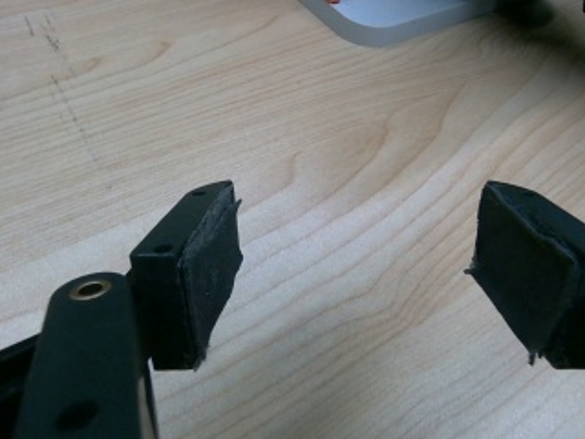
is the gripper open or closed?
it's open
Where along the depth axis is point (264, 83), counting from the camera in mm?
196 mm
Who is nearer to the camera, the white tray seen at (401, 19) or point (183, 293)?
point (183, 293)
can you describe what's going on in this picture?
a black gripper is held over a light wooden surface with visible grain, with its two padded fingers coming in from the left and right. at the top there's part of a grey-edged, pale object with a rounded corner. nothing is being held between the fingers.
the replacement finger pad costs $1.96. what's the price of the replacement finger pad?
$1.96
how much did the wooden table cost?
i can't tell the table's price from a photo.
